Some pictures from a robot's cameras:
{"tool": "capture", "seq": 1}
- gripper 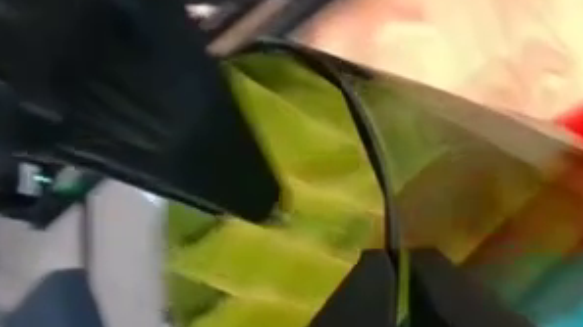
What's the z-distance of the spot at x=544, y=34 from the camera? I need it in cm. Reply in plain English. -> Its depth is about 35.8cm.
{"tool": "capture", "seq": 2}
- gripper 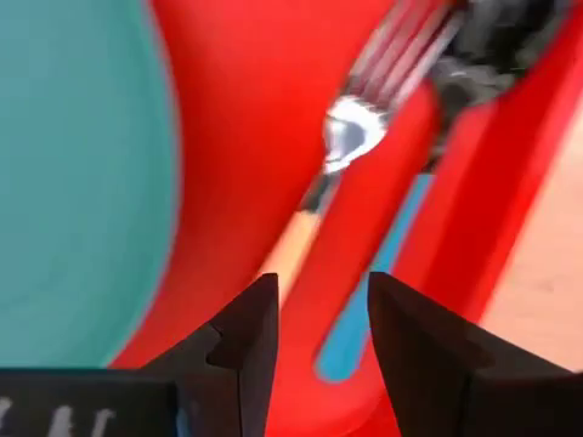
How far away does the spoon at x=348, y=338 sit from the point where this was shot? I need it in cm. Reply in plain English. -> Its depth is about 19.1cm.
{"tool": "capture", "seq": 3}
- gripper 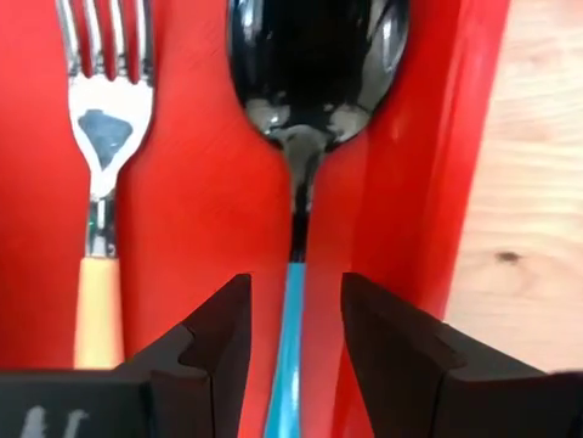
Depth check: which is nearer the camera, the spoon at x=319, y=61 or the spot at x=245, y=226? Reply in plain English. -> The spoon at x=319, y=61, it seems.
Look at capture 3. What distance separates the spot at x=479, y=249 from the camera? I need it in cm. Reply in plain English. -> Estimated at 12.1cm.
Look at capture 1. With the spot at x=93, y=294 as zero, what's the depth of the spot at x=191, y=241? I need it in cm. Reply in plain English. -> -127.7cm.
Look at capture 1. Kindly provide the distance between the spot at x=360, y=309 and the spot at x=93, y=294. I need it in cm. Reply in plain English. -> They're about 145.9cm apart.
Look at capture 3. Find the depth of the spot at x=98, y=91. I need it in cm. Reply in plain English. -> Looks like 10.1cm.
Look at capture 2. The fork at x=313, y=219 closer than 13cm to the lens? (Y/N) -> N
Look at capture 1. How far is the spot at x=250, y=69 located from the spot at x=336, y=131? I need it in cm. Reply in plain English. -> The distance is about 2.7cm.
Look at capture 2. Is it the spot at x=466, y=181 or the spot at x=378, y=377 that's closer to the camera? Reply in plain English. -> The spot at x=466, y=181 is closest.
